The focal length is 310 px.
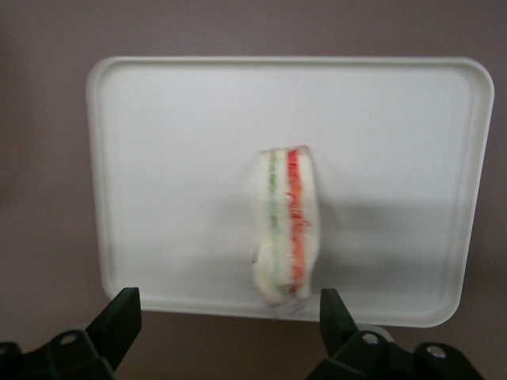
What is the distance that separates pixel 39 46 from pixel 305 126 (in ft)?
0.896

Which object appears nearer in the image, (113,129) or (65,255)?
(113,129)

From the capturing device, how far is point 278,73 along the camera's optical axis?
11.35 inches

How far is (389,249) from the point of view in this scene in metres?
0.312

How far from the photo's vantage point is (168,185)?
31.8 centimetres

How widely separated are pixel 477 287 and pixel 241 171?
26.9 cm

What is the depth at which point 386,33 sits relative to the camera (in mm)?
274

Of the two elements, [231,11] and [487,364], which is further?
[487,364]

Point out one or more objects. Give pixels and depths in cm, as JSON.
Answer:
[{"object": "tray", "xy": [157, 157], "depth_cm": 31.3}, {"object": "sandwich", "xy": [285, 229], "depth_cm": 27.2}]

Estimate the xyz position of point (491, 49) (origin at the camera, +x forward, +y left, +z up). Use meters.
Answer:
(0.271, -0.208, 0.128)

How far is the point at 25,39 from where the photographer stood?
0.990 ft

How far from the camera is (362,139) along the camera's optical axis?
0.964 ft

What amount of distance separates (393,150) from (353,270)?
128mm

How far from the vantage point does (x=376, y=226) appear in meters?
0.309

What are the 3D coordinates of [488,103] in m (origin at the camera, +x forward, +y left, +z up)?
(0.278, -0.212, 0.082)

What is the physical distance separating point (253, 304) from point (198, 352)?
9.1 centimetres

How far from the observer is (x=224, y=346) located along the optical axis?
0.350 meters

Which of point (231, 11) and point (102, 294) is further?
point (102, 294)
